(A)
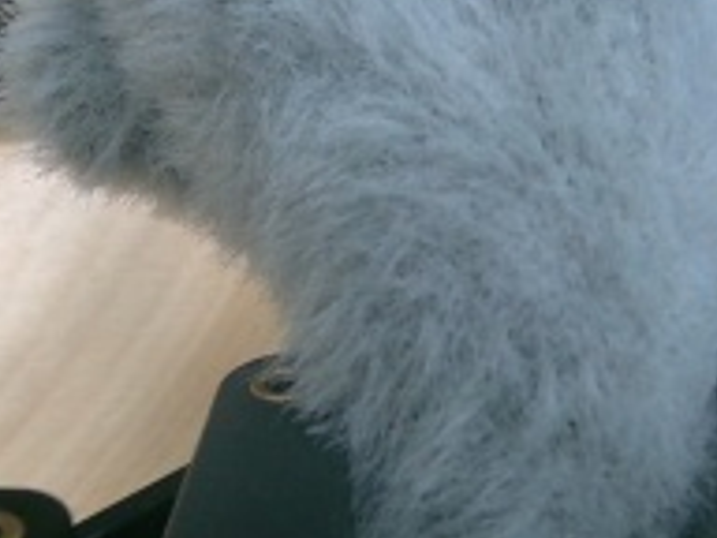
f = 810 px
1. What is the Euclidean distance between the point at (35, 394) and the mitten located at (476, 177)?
7.0 inches.
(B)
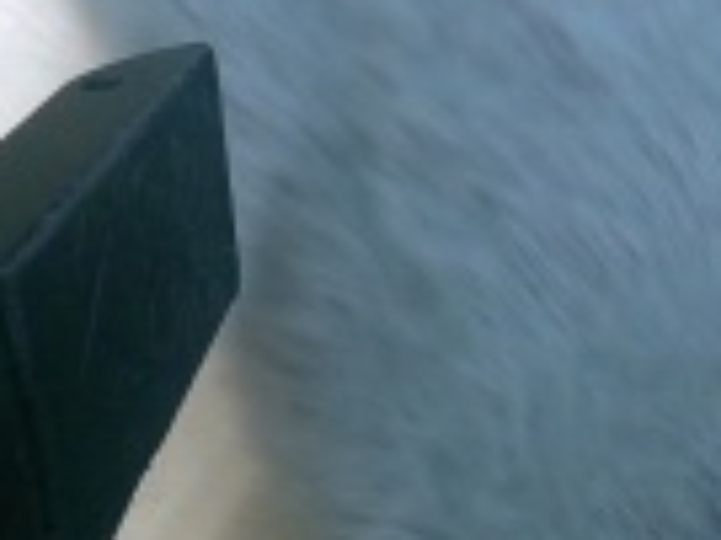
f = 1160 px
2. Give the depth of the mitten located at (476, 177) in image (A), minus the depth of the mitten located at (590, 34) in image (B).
-2.3 inches.
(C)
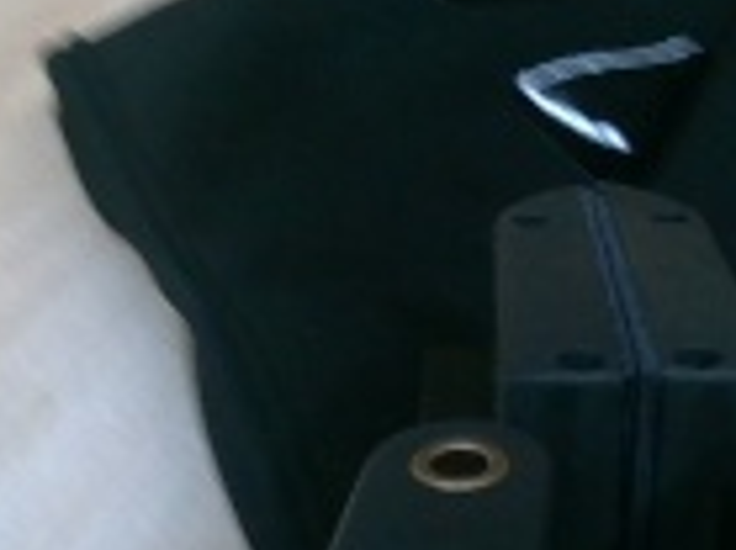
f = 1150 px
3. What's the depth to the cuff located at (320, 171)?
5.5 inches.
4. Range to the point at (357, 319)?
5.0 inches.
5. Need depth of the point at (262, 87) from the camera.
5.8 inches.
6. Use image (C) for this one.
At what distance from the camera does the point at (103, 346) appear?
6.0 inches.
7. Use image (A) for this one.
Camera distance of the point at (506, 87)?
2.8 inches.
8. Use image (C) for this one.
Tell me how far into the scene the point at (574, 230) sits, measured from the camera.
4.1 inches.
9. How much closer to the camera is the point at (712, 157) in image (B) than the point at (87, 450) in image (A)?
3.7 inches.
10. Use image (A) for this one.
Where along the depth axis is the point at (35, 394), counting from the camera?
8.6 inches.
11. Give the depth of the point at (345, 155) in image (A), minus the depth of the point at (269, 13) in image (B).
-2.4 inches.
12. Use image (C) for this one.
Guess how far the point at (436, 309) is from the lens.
4.9 inches.
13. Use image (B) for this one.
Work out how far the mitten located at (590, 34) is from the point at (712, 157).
0.8 inches.
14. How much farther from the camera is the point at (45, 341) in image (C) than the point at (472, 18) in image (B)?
0.9 inches.
